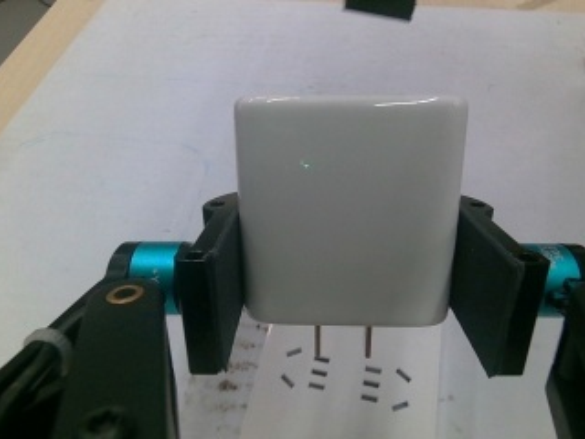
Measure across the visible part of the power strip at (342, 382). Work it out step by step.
Actual size ≈ 8.8 cm
Opposite edges: (256, 382), (439, 382)
Size in the image = 439 - 256 = 183 px
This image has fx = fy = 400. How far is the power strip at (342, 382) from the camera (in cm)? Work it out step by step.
Distance from the camera = focal length · actual size / size in the image = 400 · 8.8 / 183 = 19.2 cm
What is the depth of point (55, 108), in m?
0.357
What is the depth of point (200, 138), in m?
0.322
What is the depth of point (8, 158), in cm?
32.9
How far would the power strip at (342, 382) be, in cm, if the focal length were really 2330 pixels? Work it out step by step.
Distance from the camera = focal length · actual size / size in the image = 2330 · 8.8 / 183 = 112.0 cm
